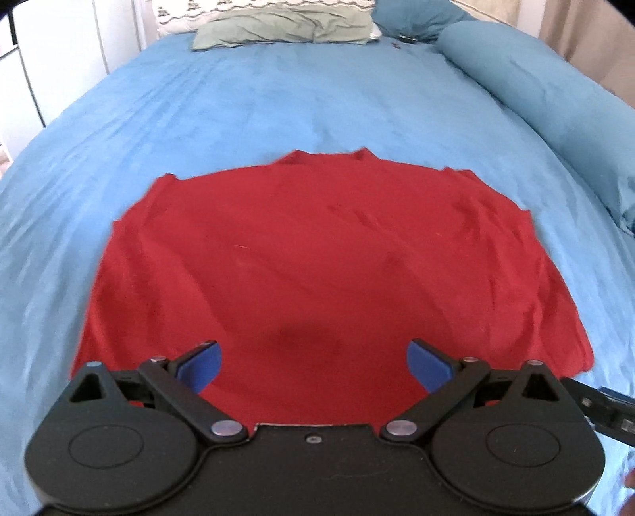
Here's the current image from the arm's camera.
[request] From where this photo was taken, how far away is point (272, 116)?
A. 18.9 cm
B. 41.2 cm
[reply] B. 41.2 cm
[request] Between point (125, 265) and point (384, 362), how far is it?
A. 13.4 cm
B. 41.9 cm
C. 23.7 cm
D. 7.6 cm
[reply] C. 23.7 cm
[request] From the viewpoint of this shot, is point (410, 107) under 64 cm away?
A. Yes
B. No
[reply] A. Yes
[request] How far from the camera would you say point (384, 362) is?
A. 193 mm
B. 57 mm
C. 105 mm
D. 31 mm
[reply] A. 193 mm
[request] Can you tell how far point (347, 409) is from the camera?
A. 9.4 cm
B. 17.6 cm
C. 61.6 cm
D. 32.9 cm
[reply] B. 17.6 cm
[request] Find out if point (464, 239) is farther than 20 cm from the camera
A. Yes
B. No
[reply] A. Yes
